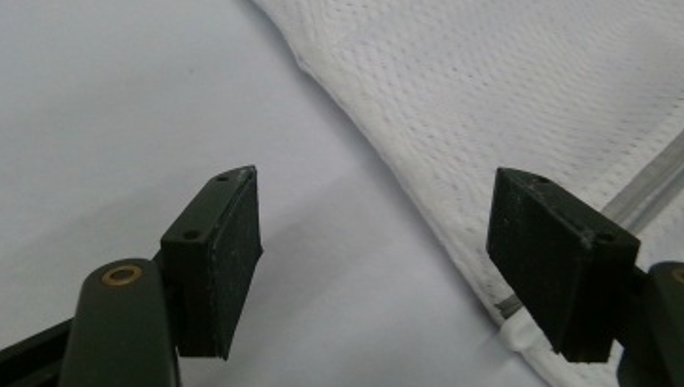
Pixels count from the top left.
pixel (465,263) depth (millimeters)	147
farther one between pixel (138,248) and the zipper seen at (681,167)	zipper seen at (681,167)
distance camera to pixel (116,208) (millimeters)	131
nearest to cam (pixel (205,363)|pixel (259,12))	pixel (205,363)
